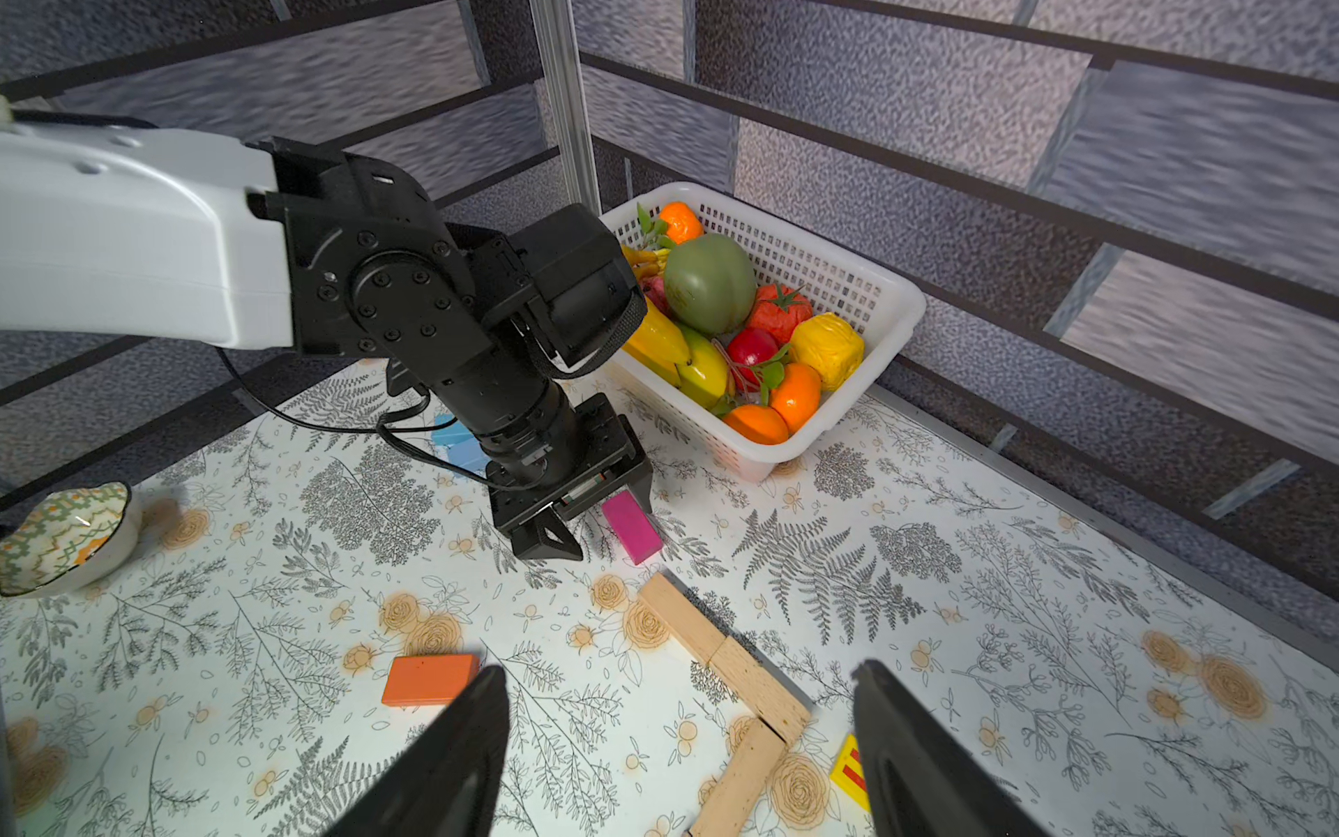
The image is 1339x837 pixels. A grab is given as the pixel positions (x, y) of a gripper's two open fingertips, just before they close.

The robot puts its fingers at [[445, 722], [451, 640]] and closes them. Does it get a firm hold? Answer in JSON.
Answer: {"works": true}

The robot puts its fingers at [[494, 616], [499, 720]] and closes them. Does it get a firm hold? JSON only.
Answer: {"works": false, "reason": "misses"}

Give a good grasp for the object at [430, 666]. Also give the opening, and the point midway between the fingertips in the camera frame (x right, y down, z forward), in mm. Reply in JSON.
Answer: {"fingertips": [[425, 723], [441, 644]], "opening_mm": 50, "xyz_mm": [-185, 185, 358]}

